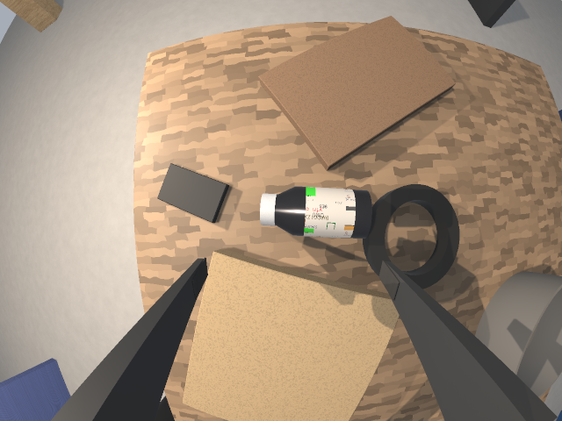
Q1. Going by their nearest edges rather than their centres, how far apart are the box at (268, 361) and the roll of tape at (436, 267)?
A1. 1.1 cm.

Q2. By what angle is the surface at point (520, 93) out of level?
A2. 0°.

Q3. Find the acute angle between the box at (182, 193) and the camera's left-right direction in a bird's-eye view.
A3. 21°.

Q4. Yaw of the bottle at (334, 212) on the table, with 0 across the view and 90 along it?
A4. 3°.

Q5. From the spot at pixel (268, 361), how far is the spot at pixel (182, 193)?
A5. 19.7 cm.

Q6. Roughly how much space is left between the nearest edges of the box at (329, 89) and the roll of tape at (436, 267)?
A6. 5.5 cm.

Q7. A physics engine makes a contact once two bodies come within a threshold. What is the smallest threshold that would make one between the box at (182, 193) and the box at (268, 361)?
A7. 2.8 cm.

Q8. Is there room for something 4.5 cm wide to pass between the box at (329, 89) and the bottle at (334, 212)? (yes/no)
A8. No.

